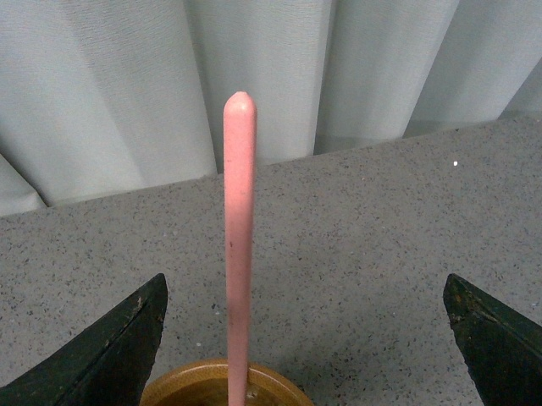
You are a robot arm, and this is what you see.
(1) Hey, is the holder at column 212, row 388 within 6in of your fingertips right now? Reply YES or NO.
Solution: YES.
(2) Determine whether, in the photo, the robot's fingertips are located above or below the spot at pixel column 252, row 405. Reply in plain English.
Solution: The robot's fingertips appear above the spot at pixel column 252, row 405 in the photo.
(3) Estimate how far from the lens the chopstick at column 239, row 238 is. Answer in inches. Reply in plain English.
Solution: The chopstick at column 239, row 238 sits about 3.6in away.
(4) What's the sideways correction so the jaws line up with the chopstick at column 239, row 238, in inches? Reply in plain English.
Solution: 0.6in left or so.
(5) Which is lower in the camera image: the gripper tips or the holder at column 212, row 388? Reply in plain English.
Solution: The holder at column 212, row 388 is lower in the camera image.
